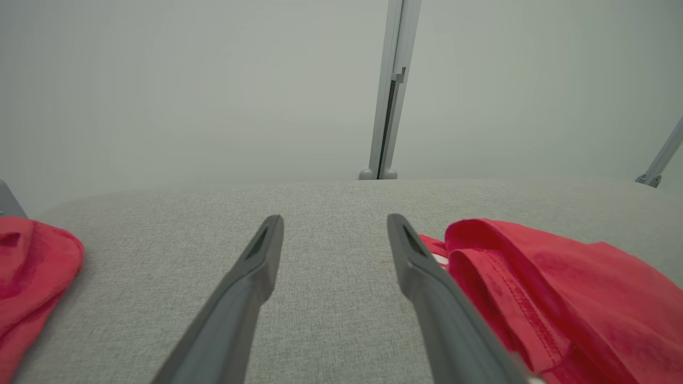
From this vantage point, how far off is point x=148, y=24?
Somewhere near 50.6 cm.
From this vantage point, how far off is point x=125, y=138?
Somewhere near 61.5 cm.
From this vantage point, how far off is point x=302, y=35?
Somewhere near 55.9 cm.
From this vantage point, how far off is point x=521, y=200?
Somewhere near 36.9 cm.
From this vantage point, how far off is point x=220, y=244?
Somewhere near 26.0 cm.
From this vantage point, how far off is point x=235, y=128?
Somewhere near 64.3 cm.
